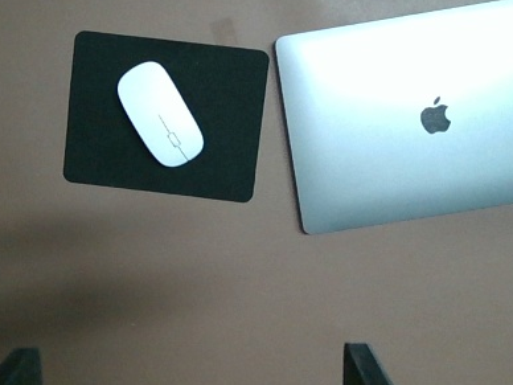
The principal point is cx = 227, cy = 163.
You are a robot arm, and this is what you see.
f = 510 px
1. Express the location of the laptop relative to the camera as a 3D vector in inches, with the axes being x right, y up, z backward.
(8.7, 2.1, -20.8)
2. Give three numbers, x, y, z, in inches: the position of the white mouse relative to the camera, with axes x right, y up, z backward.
(-2.6, 1.7, -20.6)
